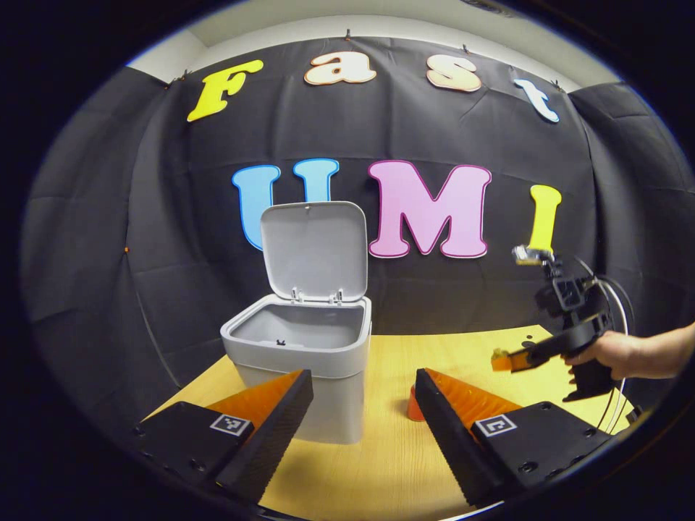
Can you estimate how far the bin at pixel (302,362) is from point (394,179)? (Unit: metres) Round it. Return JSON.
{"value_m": 0.55}
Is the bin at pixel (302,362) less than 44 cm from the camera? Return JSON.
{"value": true}
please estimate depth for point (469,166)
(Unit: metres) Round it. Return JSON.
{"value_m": 0.54}
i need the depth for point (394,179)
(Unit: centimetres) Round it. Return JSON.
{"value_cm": 59}
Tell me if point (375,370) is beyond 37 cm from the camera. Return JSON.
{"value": true}
